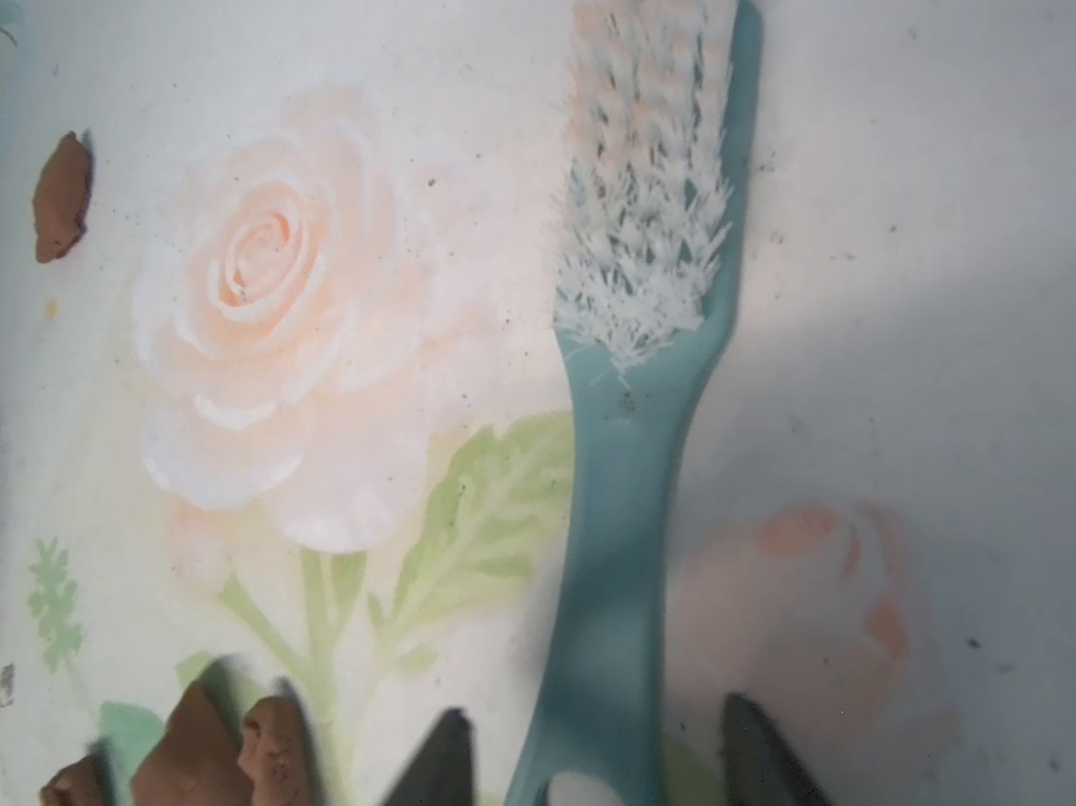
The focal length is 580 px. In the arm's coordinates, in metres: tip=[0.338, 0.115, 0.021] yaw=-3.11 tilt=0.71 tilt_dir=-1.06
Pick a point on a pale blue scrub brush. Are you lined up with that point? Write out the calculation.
Pale blue scrub brush: pixel (664, 99)
Where the gripper would land if lowered straight down: (606, 701)
Gap right in the image ≈ 0.013 m
Gap up in the image ≈ 0.107 m
Image right, in the arm's axes = (cos(yaw), sin(yaw)) = (cos(-3.11), sin(-3.11)) = (-1.000, -0.032)
Image up, in the arm's axes = (-sin(yaw), cos(yaw)) = (0.032, -1.000)
Move = gap right * image right + gap up * image up = 0.013 * (-1.000, -0.032) + 0.107 * (0.032, -1.000) = (-0.010, -0.107) m
Target = tip + move = (0.338, 0.115) + (-0.010, -0.107) = (0.328, 0.008) m
Length of the move = sqrt((-0.010)^2 + (-0.107)^2) = 0.107 m
Lined up (within 0.02 m)? 0.107 >= 0.02, so no
